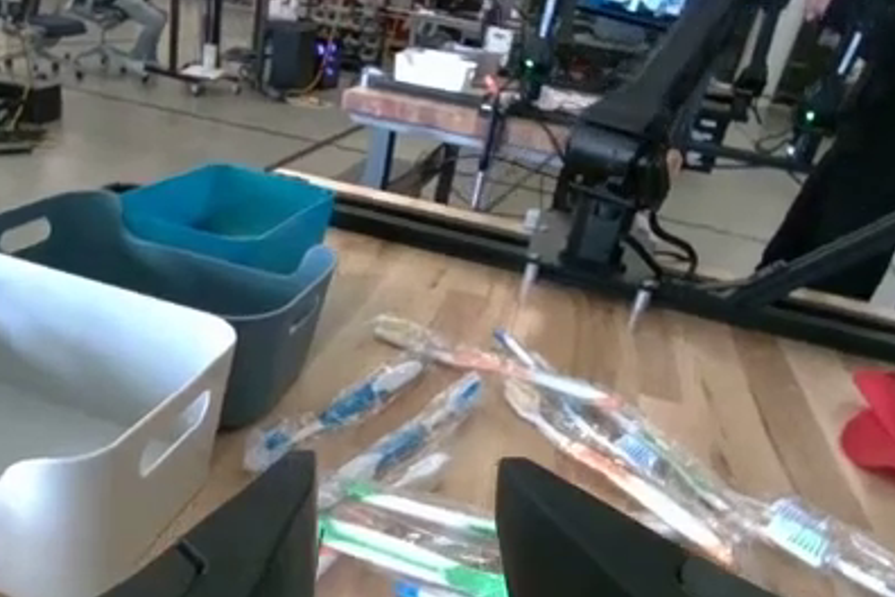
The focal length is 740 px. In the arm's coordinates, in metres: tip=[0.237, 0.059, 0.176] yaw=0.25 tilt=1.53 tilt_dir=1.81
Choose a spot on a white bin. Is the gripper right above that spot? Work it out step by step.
White bin: at (44, 378)
Where the gripper would land: below the image
Offset right in the image ~ -0.162 m
Offset up in the image ~ 0.291 m
Image right, in the arm's axes = (cos(yaw), sin(yaw)) = (cos(0.25), sin(0.25)) = (0.969, 0.247)
Image up, in the arm's axes = (-sin(yaw), cos(yaw)) = (-0.247, 0.969)
Move = offset right * image right + offset up * image up = -0.162 * (0.969, 0.247) + 0.291 * (-0.247, 0.969) = (-0.229, 0.242) m
Goal = tip + move = (0.237, 0.059) + (-0.229, 0.242) = (0.008, 0.301) m
Distance to move = sqrt((-0.229)**2 + 0.242**2) = 0.333 m
Lined up (within 0.02 m)? 0.333 >= 0.02, so no
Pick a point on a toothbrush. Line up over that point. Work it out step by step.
Toothbrush: at (365, 399)
Where the gripper would land: below the image
Offset right in the image ~ 0.026 m
Offset up in the image ~ 0.335 m
Image right, in the arm's axes = (cos(yaw), sin(yaw)) = (cos(0.25), sin(0.25)) = (0.969, 0.247)
Image up, in the arm's axes = (-sin(yaw), cos(yaw)) = (-0.247, 0.969)
Move = offset right * image right + offset up * image up = 0.026 * (0.969, 0.247) + 0.335 * (-0.247, 0.969) = (-0.058, 0.331) m
Goal = tip + move = (0.237, 0.059) + (-0.058, 0.331) = (0.179, 0.390) m
Distance to move = sqrt((-0.058)**2 + 0.331**2) = 0.336 m
Lined up already (within 0.02 m)? 0.336 >= 0.02, so no
